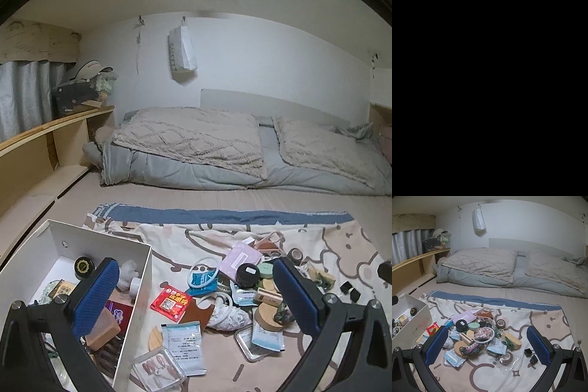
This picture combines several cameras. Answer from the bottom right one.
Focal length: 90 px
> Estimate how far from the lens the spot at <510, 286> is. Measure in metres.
0.79 metres.
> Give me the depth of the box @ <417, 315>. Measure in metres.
0.31 metres.
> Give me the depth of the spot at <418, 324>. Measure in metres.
0.31 metres.
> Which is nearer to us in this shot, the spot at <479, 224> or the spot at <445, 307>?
The spot at <445, 307>.
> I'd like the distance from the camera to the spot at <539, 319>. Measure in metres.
0.41 metres.
